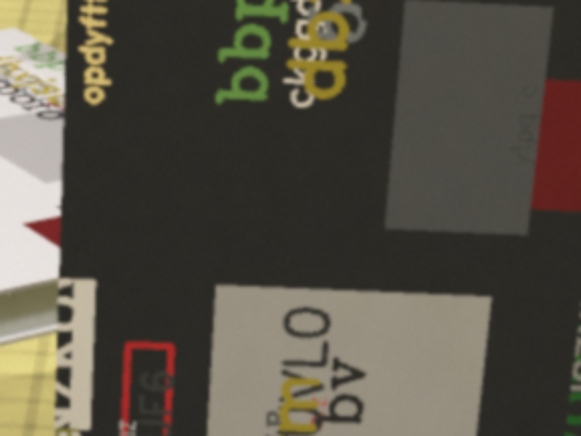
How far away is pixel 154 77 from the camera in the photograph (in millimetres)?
246

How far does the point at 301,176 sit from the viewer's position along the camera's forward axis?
251 millimetres

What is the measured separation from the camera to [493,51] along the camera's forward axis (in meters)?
0.25

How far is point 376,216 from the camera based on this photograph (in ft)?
0.83

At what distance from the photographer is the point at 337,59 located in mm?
246

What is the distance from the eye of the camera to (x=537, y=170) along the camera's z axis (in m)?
0.25

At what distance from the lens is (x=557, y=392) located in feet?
0.86

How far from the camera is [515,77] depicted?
248 millimetres
